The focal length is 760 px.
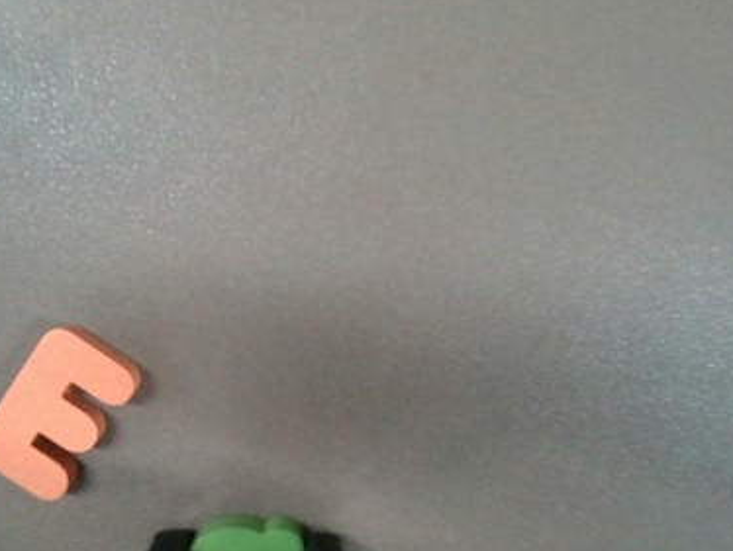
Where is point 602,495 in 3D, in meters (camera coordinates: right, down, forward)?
(0.049, 0.046, 0.160)

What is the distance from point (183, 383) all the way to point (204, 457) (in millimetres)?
16

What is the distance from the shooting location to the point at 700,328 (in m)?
0.161

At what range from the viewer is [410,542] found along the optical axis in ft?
0.514

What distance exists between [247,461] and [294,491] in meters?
0.011

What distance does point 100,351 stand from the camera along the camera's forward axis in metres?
0.143

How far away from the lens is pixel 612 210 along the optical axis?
0.517 ft

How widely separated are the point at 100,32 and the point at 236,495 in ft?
0.315

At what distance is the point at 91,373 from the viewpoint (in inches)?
5.60

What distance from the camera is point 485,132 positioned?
0.506 ft

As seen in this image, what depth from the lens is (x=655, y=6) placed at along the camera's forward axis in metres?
0.156

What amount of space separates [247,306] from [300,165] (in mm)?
30

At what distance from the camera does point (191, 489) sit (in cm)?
15.2

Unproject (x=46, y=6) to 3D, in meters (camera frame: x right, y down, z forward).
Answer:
(-0.062, -0.052, 0.144)

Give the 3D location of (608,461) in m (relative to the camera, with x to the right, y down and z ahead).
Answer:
(0.050, 0.039, 0.160)

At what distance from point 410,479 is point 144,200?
0.078m

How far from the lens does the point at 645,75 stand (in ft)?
0.515

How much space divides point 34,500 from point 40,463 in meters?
0.013
